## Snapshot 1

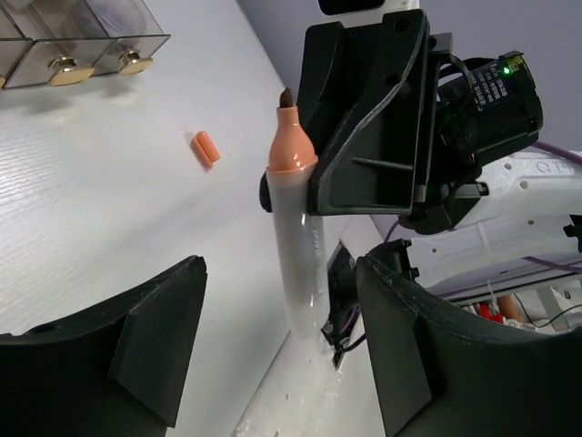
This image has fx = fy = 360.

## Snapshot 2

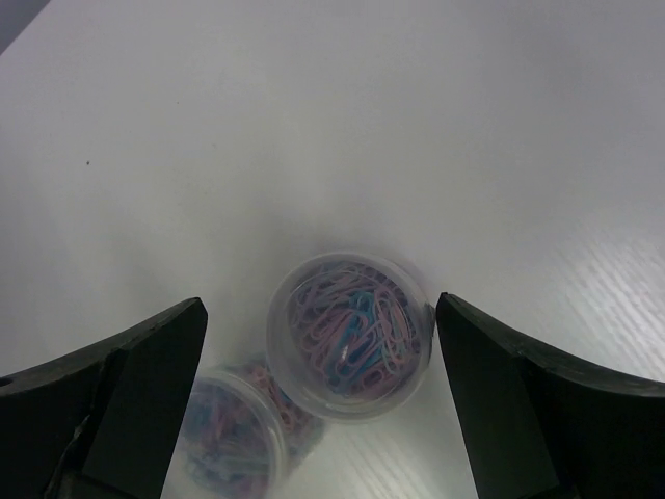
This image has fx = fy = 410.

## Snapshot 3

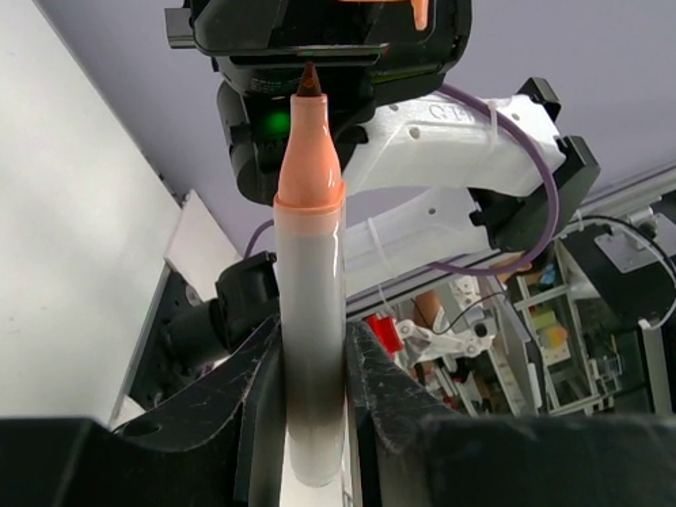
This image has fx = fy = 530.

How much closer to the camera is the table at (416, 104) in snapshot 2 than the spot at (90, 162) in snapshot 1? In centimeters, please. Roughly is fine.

14

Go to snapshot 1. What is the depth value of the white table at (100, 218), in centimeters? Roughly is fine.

32

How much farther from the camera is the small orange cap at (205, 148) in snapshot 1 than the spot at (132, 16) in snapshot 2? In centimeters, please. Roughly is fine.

20

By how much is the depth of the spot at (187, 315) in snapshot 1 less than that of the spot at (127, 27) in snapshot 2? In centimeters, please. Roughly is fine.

12

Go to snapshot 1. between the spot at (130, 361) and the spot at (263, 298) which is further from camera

spot at (263, 298)

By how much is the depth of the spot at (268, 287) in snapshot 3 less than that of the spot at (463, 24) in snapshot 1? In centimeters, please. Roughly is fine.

12

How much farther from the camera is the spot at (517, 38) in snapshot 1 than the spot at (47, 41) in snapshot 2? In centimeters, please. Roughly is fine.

34

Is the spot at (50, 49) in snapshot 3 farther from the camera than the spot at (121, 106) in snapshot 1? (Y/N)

Y

